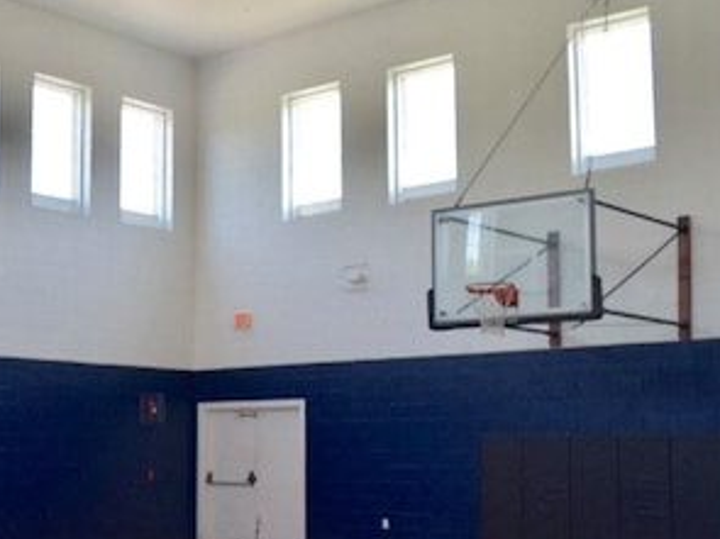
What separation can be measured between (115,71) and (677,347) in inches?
281

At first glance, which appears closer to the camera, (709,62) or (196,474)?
(709,62)

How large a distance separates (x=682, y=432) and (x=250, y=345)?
524 centimetres

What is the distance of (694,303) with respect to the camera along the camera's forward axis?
11.4 m

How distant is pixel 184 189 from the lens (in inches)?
586

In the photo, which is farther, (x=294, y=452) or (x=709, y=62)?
(x=294, y=452)

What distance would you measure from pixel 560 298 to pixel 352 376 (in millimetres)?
3260

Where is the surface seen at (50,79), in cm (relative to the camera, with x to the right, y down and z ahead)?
(-353, -218, 1321)

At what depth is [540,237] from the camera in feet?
36.4

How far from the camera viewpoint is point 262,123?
47.5 ft

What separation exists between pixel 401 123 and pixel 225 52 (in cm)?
278

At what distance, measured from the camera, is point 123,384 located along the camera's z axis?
13663 millimetres

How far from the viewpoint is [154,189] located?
14.6m

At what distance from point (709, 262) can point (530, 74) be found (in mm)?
2712

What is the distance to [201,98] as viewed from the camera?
15.2 metres

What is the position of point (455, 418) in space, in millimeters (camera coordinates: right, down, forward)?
(994, 1582, 12579)

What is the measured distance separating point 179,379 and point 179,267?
1.42 metres

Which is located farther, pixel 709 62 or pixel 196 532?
pixel 196 532

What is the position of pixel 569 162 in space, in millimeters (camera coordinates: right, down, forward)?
(2074, -1062, 12306)

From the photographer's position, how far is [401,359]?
13.0 metres

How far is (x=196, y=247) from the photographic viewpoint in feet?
48.9
